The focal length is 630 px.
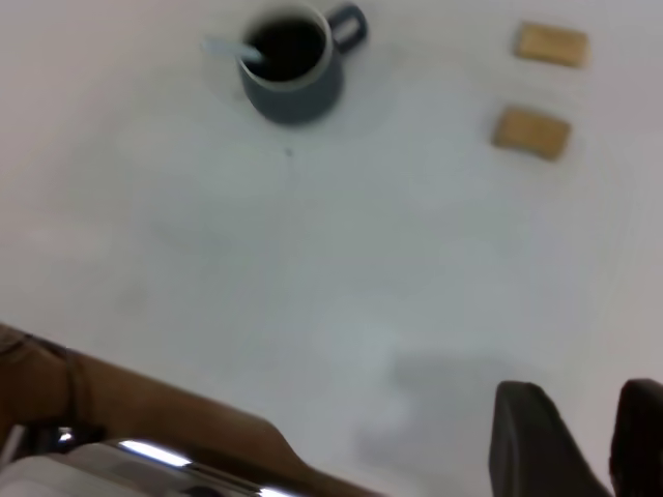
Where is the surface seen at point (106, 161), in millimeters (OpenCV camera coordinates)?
(-214, -91, 617)

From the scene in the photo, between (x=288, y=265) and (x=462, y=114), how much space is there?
0.718 feet

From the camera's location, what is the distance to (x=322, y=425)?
558 millimetres

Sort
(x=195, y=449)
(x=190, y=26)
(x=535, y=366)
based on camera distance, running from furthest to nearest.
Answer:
1. (x=195, y=449)
2. (x=190, y=26)
3. (x=535, y=366)

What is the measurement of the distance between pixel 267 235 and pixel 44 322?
0.732 feet

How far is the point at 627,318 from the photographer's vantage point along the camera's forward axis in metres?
0.56

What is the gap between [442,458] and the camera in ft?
1.79

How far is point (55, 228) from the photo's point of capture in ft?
2.00

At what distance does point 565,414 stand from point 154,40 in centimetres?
52.3

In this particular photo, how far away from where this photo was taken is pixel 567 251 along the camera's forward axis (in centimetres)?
57.1

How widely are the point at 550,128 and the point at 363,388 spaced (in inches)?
11.21

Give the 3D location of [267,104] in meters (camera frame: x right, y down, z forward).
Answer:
(-0.052, -0.134, 0.563)

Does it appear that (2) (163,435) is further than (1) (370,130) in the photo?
Yes

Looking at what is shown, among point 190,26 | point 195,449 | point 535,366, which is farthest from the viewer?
point 195,449

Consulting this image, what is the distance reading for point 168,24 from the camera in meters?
0.64

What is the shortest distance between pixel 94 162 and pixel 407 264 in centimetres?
31.9

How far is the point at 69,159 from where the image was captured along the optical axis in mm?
620

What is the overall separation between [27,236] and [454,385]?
16.67 inches

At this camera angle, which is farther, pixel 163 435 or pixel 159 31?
pixel 163 435

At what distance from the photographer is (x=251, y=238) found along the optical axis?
23.37 inches

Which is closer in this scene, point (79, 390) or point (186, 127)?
point (186, 127)

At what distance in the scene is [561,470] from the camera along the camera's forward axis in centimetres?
9.1

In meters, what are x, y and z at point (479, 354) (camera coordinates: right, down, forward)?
(0.136, 0.089, 0.560)
